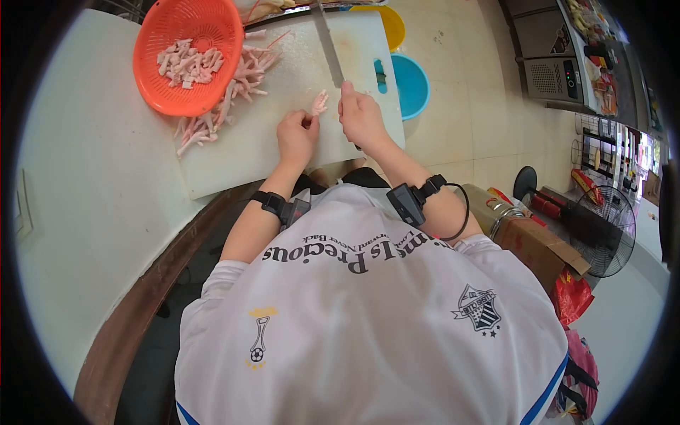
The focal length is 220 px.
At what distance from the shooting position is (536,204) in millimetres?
1681

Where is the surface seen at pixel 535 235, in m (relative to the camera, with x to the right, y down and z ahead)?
(1.027, 0.117, 0.824)

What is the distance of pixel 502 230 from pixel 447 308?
1.195 metres

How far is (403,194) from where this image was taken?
0.320m

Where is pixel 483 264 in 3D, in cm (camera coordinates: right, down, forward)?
(19.1, 7.1, 24.8)

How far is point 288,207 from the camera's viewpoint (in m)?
0.401

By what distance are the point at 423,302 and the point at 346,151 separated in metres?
0.407

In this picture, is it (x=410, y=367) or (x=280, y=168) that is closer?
(x=410, y=367)

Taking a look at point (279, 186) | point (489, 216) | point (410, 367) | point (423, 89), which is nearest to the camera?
point (410, 367)

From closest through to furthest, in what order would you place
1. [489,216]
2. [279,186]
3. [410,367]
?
1. [410,367]
2. [279,186]
3. [489,216]

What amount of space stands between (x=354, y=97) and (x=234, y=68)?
0.233 metres

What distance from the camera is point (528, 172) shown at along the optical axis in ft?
5.356

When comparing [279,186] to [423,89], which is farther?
[423,89]

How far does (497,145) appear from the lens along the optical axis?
1.493 metres

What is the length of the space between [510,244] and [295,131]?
3.766 feet

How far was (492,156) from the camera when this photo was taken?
59.60 inches

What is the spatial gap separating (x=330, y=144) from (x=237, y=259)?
33.4 cm

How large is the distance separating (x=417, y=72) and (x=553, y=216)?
1947 millimetres

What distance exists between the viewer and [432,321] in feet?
0.529

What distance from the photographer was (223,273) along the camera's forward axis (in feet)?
0.942

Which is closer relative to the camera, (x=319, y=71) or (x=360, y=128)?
(x=360, y=128)

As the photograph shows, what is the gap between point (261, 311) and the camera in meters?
0.189

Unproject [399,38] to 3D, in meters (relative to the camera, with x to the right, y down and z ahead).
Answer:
(0.246, -0.789, 0.718)
